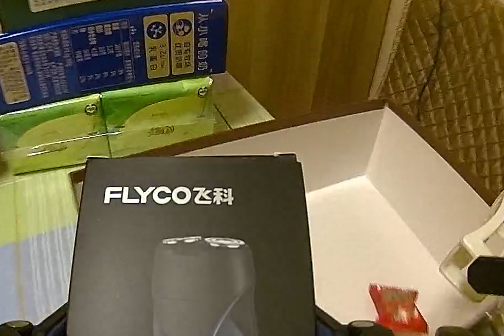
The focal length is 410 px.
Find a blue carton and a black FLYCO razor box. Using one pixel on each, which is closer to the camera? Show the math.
Blue carton: at (75, 56), depth ≈ 40.7 cm
Black FLYCO razor box: at (191, 312), depth ≈ 11.5 cm
Compare the depths: 11.5 < 40.7
Answer: black FLYCO razor box
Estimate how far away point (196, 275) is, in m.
0.12
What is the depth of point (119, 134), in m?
0.48
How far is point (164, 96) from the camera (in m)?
0.46
